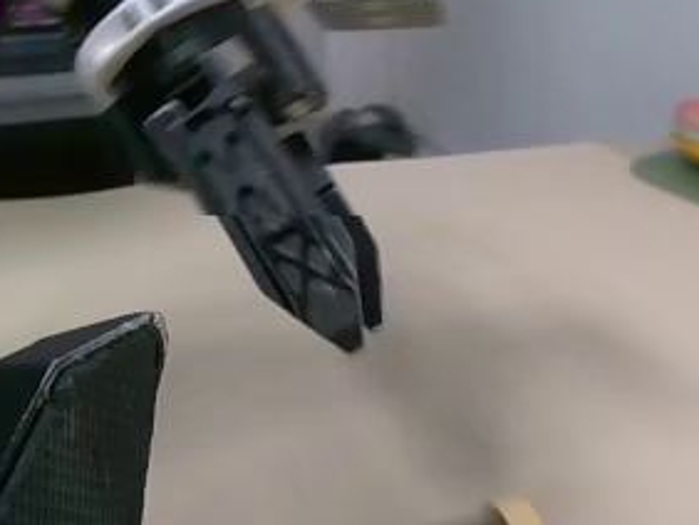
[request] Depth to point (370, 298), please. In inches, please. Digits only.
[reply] 10.9
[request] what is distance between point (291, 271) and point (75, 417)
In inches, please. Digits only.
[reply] 7.8
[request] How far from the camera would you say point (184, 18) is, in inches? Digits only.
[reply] 11.3
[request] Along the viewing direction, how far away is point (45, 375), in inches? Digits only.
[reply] 3.2
